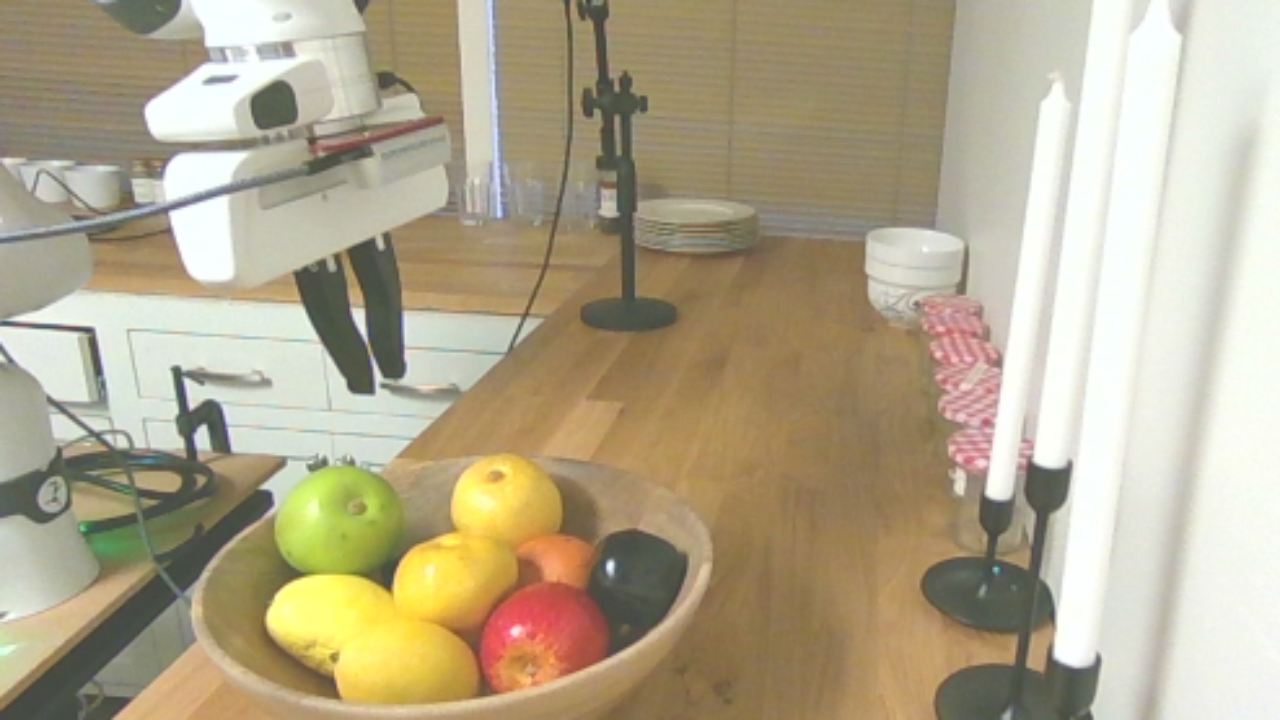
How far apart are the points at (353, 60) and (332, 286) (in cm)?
13.6
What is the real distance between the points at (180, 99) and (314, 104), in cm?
6.5
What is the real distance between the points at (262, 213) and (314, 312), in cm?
8.8
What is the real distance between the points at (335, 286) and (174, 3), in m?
0.18
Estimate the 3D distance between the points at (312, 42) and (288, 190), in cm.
8.4
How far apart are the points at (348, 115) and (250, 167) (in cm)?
6.6
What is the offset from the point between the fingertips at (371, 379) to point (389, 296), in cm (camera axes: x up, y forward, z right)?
5.5, -0.4, 1.4
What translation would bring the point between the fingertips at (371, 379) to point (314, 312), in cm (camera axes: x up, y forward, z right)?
4.3, -4.2, -1.9
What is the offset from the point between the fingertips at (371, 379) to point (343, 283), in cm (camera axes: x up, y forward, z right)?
6.1, -4.5, 0.0
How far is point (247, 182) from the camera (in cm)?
54.9
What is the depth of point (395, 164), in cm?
65.9
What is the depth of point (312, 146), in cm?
58.8
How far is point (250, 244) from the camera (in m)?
0.55
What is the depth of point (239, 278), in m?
0.55
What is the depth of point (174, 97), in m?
0.54
